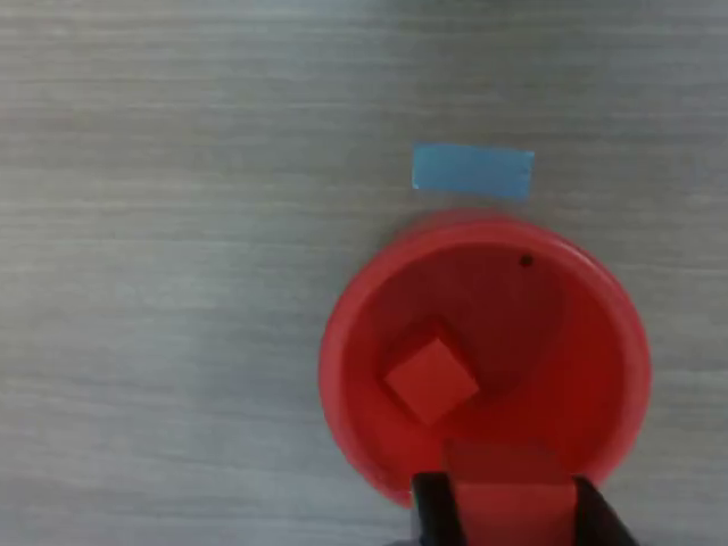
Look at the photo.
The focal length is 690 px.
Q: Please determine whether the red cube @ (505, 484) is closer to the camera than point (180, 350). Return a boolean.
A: True
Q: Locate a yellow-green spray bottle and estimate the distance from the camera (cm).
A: There isn't a yellow-green spray bottle in this view.
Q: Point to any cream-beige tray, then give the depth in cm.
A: I don't see the cream-beige tray anywhere in the frame.
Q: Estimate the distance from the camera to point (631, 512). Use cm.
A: ~29.1cm.
